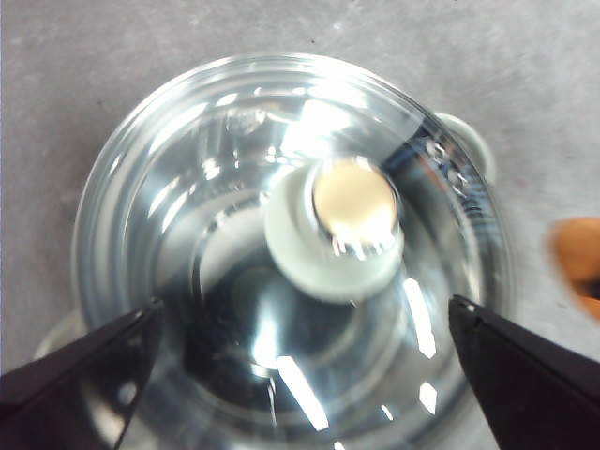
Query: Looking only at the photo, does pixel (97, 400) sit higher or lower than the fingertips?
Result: Pixel (97, 400) is lower in the photo.
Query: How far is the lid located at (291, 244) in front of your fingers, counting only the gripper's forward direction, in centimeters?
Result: The lid located at (291, 244) is 6.0 centimeters ahead.
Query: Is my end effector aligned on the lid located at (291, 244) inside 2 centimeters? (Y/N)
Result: Y
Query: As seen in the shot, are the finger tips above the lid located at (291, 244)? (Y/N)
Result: N.
